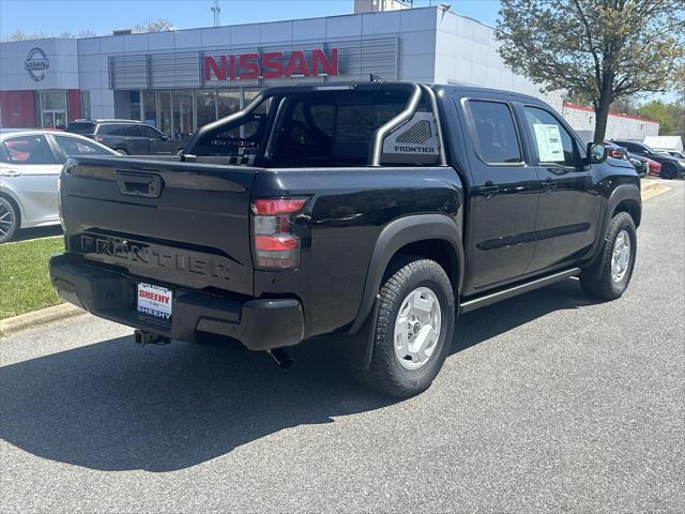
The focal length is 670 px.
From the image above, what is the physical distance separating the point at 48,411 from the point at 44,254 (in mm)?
4266

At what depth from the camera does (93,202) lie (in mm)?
4109

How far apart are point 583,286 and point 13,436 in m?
5.35

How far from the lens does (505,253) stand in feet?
16.6

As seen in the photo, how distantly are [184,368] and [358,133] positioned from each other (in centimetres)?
215

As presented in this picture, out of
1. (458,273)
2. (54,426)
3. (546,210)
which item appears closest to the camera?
(54,426)

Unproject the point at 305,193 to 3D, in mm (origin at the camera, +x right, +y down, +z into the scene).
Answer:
(-189, -325, 3441)

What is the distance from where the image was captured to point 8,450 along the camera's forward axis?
357cm

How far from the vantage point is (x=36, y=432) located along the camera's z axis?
377cm

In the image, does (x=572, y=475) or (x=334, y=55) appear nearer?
(x=572, y=475)

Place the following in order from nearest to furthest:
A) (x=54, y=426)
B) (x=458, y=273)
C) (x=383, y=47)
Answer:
(x=54, y=426)
(x=458, y=273)
(x=383, y=47)

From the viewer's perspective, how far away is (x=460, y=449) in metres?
3.65

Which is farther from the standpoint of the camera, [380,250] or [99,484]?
[380,250]

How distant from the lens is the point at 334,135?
522cm

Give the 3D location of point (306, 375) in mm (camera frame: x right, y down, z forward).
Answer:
(-250, 826, 4707)

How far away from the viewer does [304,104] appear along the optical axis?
536 centimetres

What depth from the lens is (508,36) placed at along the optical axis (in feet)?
65.9

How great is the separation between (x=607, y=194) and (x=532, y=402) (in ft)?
9.67

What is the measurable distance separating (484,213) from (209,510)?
109 inches

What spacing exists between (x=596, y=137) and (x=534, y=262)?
15989 mm

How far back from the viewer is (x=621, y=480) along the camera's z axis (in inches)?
132

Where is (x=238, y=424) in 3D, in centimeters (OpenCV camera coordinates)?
(-61, 98, 392)

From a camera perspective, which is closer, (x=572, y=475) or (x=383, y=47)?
(x=572, y=475)
